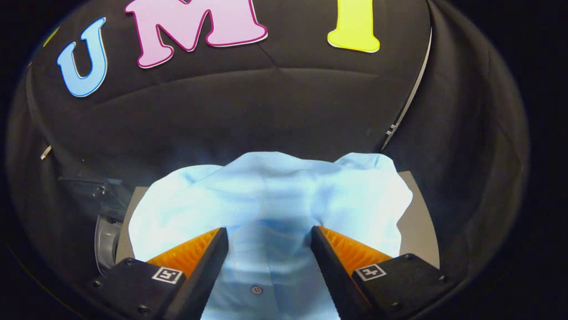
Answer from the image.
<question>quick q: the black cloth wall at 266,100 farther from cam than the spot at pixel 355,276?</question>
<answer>Yes.</answer>
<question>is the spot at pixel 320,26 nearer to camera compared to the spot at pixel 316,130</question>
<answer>Yes.</answer>
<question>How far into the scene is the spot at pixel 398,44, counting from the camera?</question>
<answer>32.8 cm.</answer>
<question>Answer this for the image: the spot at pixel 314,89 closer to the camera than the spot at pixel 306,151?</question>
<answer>Yes.</answer>
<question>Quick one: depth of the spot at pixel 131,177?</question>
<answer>68.0 cm.</answer>
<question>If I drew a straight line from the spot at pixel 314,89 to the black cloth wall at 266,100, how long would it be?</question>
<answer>14.1 cm.</answer>
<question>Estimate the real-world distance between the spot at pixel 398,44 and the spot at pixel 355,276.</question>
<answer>59.4 cm.</answer>
